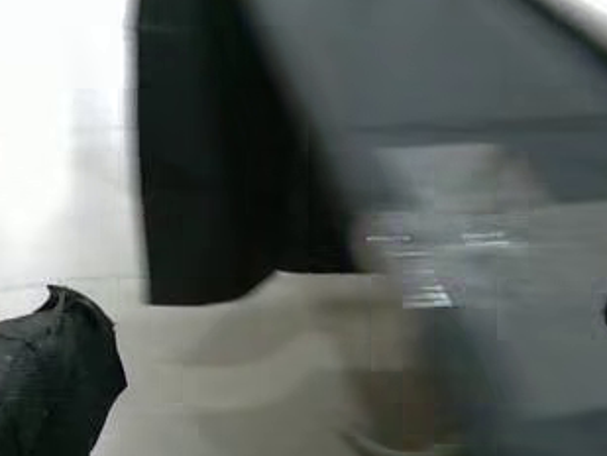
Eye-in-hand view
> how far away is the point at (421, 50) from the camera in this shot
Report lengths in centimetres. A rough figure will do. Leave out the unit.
44
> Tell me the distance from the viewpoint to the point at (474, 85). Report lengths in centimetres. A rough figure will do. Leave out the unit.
41
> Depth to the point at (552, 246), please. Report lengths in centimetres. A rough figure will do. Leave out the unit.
29
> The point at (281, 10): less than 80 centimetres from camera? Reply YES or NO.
YES
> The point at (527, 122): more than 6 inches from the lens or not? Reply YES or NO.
YES
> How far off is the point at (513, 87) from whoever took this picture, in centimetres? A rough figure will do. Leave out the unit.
41
